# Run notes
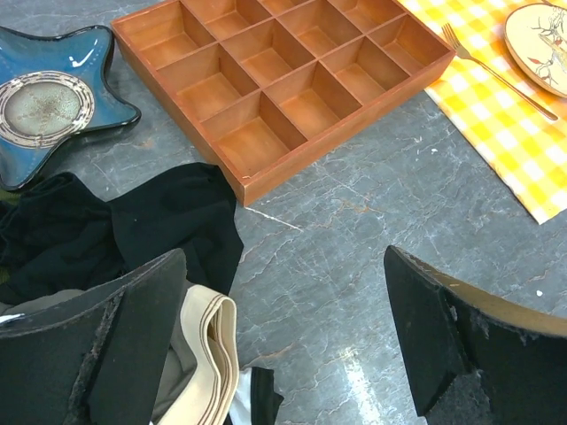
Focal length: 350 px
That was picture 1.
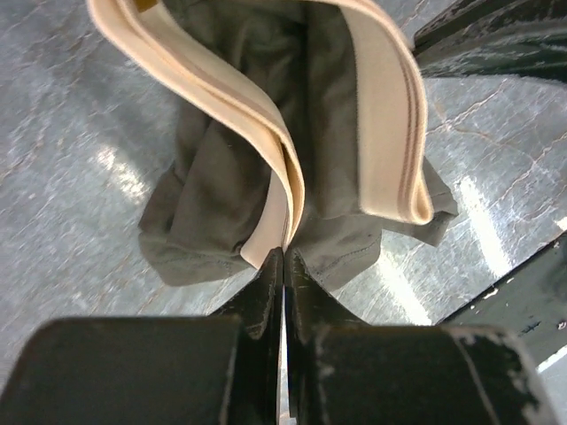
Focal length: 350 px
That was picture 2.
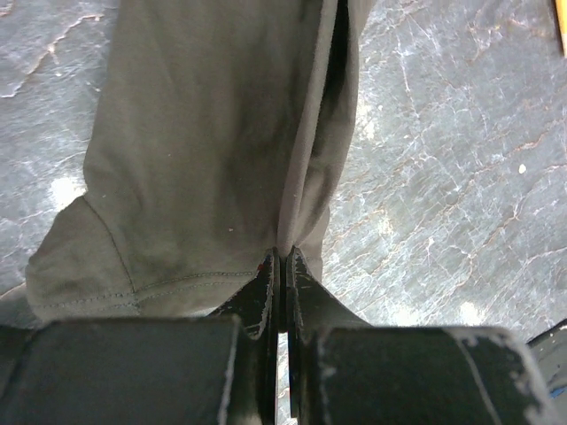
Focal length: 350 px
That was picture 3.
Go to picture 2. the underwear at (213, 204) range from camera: 17 centimetres
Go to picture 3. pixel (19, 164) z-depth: 14 centimetres
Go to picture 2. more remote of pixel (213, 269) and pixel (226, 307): pixel (213, 269)
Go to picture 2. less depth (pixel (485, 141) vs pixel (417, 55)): pixel (417, 55)
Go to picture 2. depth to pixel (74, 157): 16 centimetres
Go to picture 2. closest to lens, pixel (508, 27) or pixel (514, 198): pixel (508, 27)
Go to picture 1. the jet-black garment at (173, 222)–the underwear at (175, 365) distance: 12 centimetres
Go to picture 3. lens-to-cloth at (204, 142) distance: 16 centimetres
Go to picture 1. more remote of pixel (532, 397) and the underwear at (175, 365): the underwear at (175, 365)
